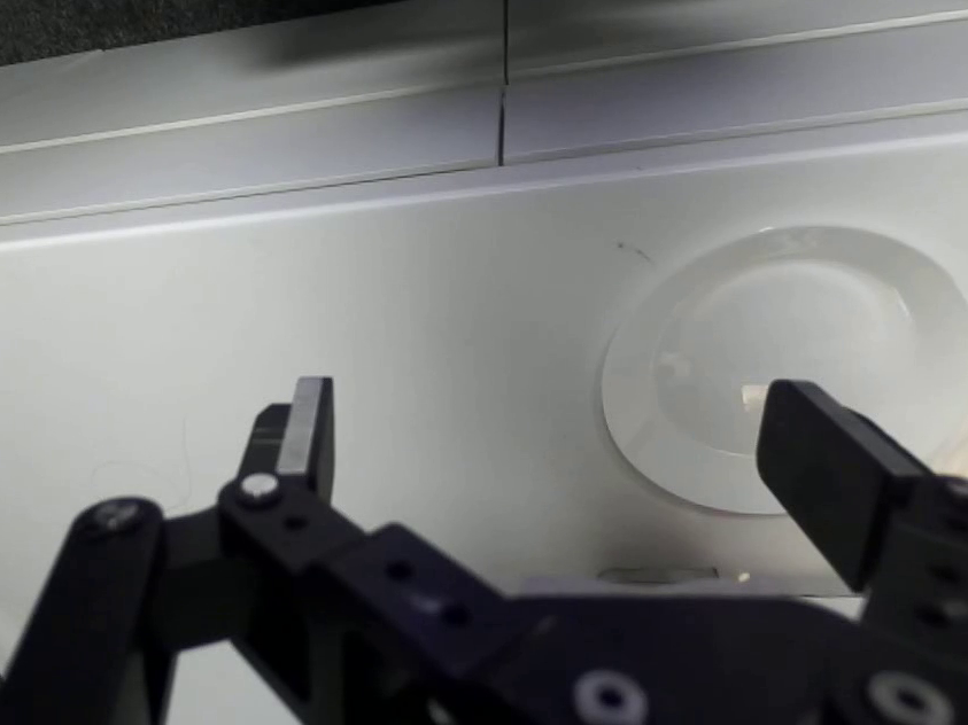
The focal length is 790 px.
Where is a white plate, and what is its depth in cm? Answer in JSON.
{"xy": [821, 304], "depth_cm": 41.4}
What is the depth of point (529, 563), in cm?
54.5
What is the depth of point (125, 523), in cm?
10.7
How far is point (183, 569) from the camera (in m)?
0.107
